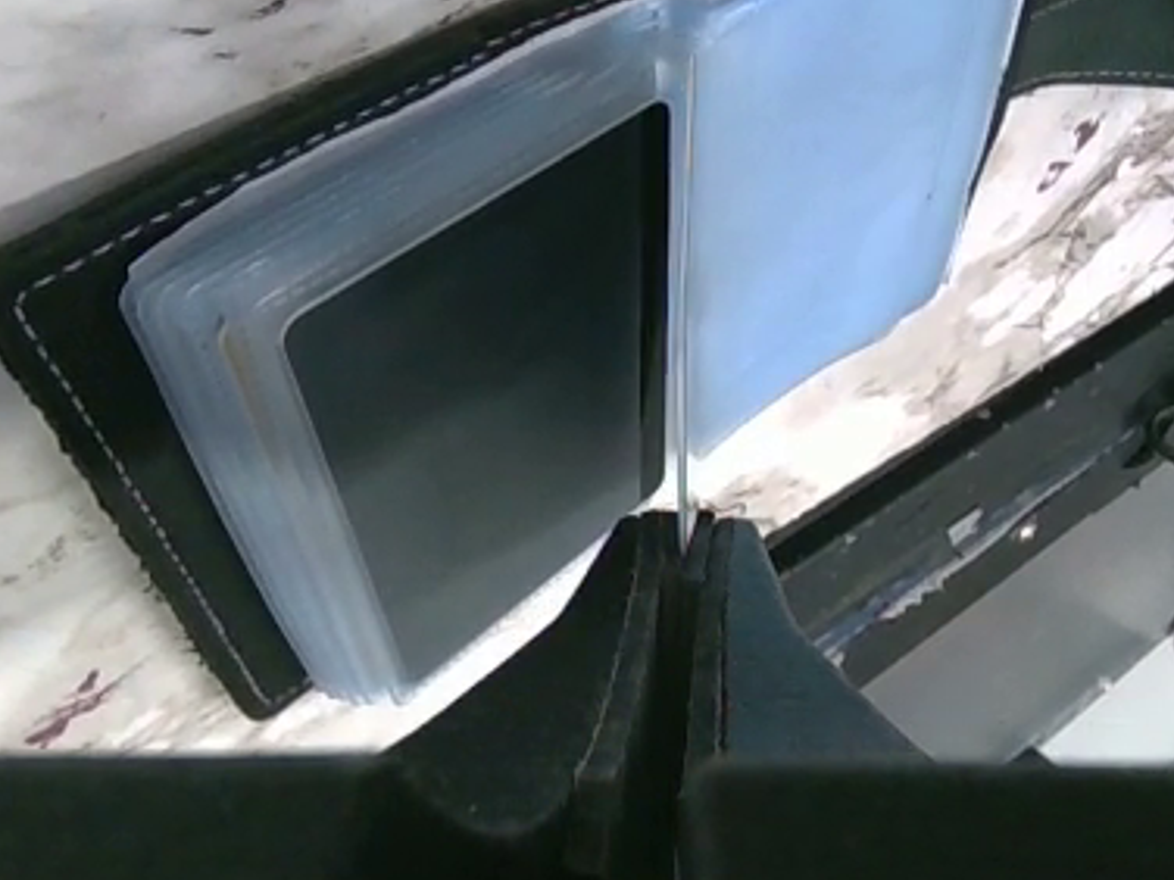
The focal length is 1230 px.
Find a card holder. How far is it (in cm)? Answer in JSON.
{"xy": [379, 344], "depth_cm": 14.0}
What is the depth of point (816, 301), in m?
0.209
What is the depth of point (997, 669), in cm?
61.3
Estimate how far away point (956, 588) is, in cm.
44.8
